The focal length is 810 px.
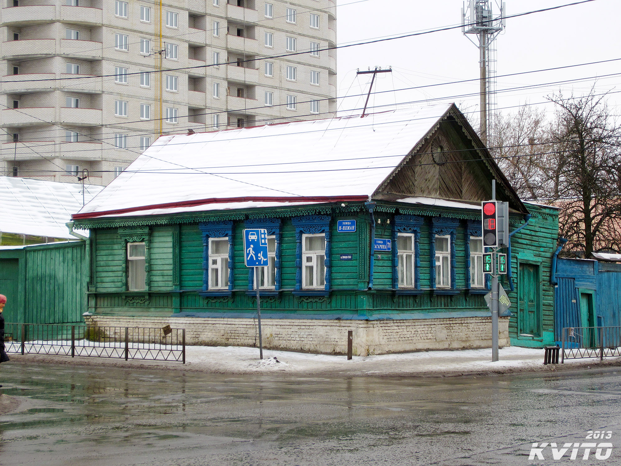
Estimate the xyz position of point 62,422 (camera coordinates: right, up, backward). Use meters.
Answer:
(-3.25, -2.48, -10.58)

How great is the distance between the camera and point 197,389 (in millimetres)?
14352

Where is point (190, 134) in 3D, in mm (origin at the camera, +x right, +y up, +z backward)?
(-4552, 3751, -30578)

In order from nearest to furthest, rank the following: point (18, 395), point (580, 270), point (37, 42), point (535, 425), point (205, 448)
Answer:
1. point (205, 448)
2. point (535, 425)
3. point (18, 395)
4. point (580, 270)
5. point (37, 42)

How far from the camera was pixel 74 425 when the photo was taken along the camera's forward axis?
33.8ft

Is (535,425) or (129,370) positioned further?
(129,370)

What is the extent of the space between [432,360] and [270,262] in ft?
18.2

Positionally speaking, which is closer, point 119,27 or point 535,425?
point 535,425

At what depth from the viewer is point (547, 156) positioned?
146ft

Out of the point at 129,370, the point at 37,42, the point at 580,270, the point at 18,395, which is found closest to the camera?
the point at 18,395

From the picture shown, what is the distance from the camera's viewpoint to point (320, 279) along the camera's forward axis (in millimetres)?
22141

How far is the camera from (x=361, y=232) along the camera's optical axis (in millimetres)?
21234

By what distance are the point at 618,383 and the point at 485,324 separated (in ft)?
29.8

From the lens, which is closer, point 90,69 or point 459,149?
point 459,149

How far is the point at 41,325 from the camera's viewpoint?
87.2ft

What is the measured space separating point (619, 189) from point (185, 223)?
18.2 metres

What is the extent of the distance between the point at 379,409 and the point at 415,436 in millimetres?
2378

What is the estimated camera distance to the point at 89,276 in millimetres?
26719

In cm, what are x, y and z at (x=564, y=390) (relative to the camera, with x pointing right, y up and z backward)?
(457, -283, -1448)

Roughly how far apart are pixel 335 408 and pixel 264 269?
11.6m

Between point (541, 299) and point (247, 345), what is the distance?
1065 centimetres

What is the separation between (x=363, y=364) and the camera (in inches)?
766

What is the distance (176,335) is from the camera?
23.5m
